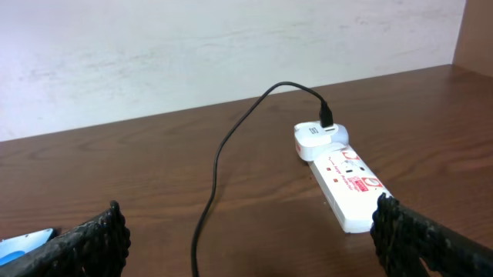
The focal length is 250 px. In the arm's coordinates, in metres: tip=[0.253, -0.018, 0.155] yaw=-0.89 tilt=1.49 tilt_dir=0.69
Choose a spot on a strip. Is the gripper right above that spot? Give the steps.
Strip: at (347, 181)
Spot straight below the gripper: below the image
Error right in the image ≈ 0.103 m
Error up in the image ≈ 0.169 m
Image right, in the arm's axes = (cos(yaw), sin(yaw)) = (cos(-0.89), sin(-0.89)) = (0.629, -0.777)
Image up, in the arm's axes = (-sin(yaw), cos(yaw)) = (0.777, 0.629)
Move = error right × image right + error up × image up = 0.103 × (0.629, -0.777) + 0.169 × (0.777, 0.629) = (0.196, 0.026) m
Target = tip + move = (0.253, -0.018) + (0.196, 0.026) = (0.449, 0.008) m
Length of the move = √(0.196² + 0.026²) = 0.198 m
Lined up (within 0.02 m)? 0.198 ≥ 0.02, so no
